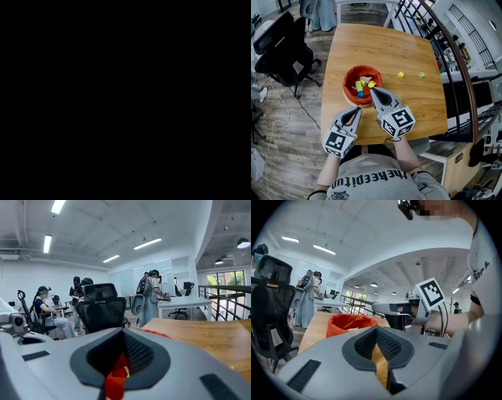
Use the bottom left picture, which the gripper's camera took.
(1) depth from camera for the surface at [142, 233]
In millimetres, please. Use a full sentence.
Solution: The range from the camera to the surface at [142, 233] is 2965 mm.
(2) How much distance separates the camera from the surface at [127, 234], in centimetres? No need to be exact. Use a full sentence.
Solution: The z-distance from the camera to the surface at [127, 234] is 300 cm.
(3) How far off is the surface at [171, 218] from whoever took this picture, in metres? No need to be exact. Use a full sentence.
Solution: The distance from the camera to the surface at [171, 218] is 1.98 m.
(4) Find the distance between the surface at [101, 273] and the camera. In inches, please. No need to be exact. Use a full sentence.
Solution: The range from the camera to the surface at [101, 273] is 213 in.
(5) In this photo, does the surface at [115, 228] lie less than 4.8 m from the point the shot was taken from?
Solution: yes
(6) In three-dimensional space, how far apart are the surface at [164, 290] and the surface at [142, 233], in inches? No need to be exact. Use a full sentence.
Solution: Measured in 3D, the distance from the surface at [164, 290] to the surface at [142, 233] is 114 in.
